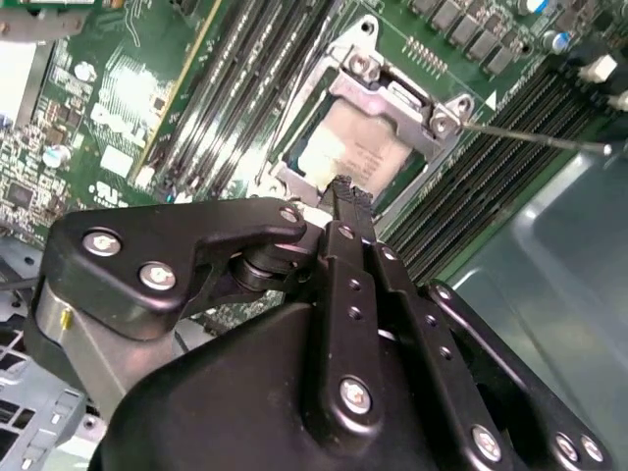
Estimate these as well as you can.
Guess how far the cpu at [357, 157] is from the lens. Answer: 182 mm
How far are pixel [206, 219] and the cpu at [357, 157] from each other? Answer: 105 mm
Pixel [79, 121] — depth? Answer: 181 mm
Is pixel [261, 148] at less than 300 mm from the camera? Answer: Yes
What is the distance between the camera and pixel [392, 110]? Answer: 170 mm
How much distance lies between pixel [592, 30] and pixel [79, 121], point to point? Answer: 230 mm
